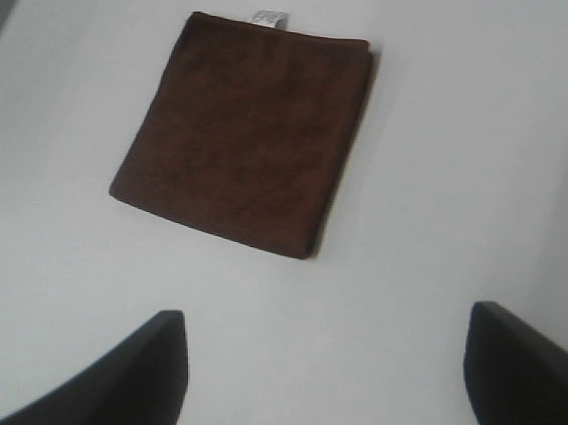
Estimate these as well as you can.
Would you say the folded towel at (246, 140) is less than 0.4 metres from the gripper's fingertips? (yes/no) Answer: Yes
